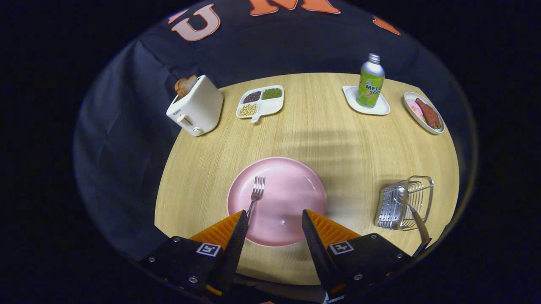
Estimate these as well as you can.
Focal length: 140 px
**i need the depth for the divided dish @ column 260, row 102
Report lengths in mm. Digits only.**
416

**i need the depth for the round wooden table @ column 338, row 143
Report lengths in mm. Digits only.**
295

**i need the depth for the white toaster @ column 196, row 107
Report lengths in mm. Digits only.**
334

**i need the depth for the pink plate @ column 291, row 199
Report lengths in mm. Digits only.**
266

